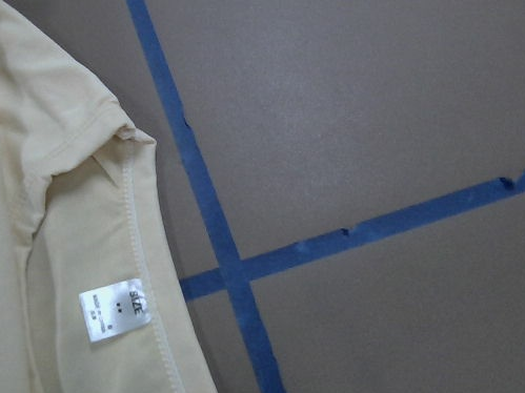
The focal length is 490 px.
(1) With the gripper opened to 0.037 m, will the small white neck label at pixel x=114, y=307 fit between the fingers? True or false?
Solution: True.
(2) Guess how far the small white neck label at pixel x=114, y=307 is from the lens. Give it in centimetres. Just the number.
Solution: 20.5
